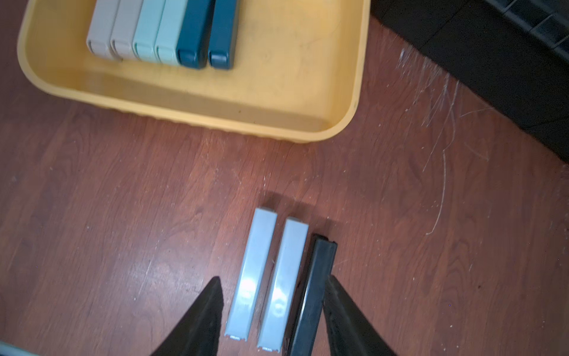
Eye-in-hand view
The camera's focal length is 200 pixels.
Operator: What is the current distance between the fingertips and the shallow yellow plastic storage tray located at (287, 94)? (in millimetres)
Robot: 244 millimetres
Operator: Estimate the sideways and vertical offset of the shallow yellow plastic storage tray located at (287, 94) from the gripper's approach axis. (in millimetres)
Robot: Right: 13 millimetres, up: 58 millimetres
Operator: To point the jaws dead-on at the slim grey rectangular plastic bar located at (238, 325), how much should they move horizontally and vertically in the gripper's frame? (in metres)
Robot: Left: 0.043 metres, down: 0.143 metres
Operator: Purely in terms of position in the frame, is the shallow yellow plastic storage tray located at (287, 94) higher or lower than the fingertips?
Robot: Higher
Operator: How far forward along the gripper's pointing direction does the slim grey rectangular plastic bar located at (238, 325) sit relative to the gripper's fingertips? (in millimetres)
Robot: 62 millimetres
